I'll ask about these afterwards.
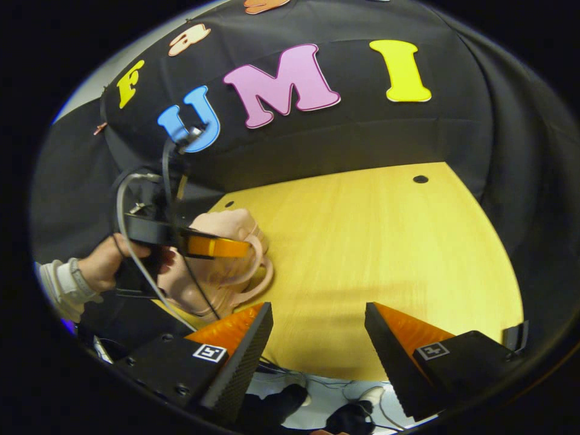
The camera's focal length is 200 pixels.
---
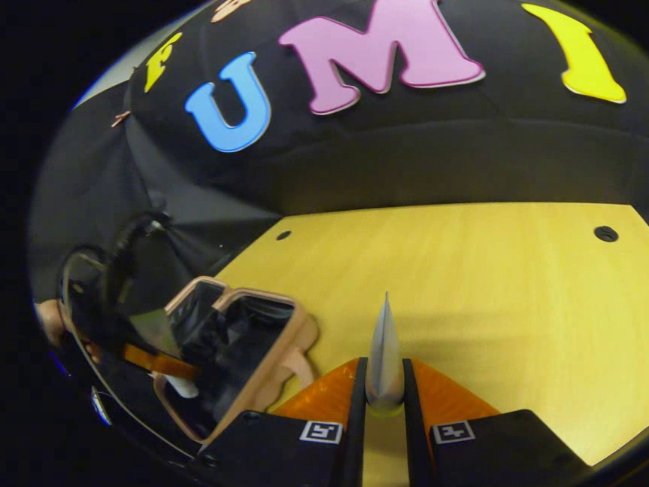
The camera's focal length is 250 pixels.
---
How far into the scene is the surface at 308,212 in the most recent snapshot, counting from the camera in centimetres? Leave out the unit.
81.4
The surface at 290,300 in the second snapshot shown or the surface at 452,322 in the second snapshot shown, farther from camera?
surface at 290,300 in the second snapshot shown
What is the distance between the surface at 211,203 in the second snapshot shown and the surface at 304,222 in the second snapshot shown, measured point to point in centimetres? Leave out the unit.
42.7
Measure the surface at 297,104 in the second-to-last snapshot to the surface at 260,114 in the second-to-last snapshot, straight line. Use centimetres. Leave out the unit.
14.5
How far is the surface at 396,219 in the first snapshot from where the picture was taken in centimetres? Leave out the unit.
44.8
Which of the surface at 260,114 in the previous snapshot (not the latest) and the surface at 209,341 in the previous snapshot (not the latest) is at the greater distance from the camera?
surface at 260,114 in the previous snapshot (not the latest)
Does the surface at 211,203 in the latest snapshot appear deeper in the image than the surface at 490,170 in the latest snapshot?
yes
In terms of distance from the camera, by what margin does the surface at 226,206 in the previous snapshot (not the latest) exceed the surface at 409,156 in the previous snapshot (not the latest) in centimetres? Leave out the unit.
32.7
